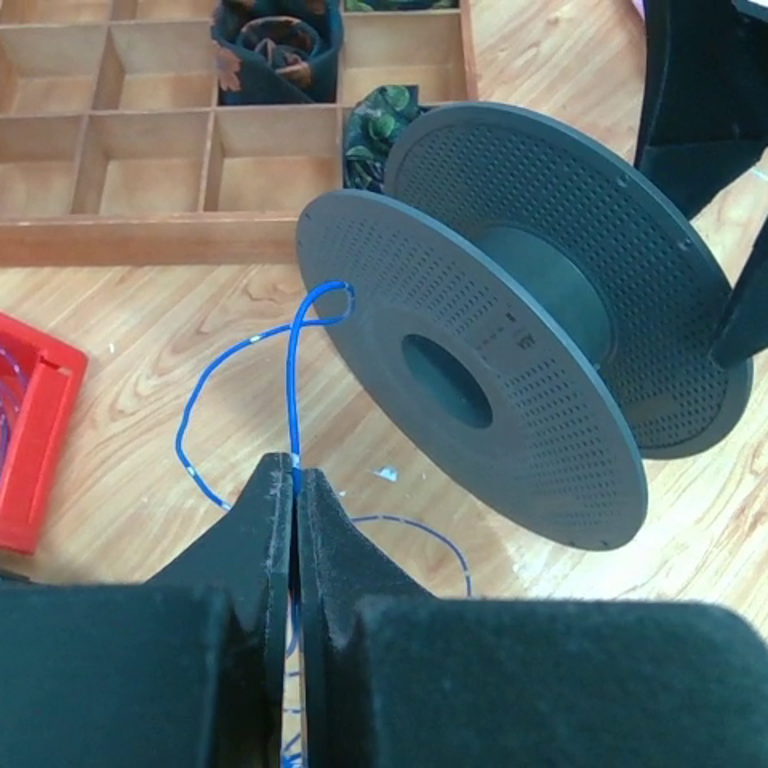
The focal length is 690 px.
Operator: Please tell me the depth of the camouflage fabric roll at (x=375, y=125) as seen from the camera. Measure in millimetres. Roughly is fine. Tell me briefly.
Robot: Approximately 415 millimeters.
